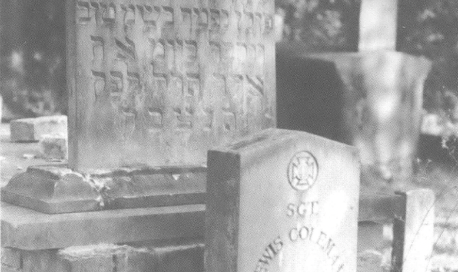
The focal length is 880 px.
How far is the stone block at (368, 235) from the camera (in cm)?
418.4
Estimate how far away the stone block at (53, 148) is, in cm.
625.4
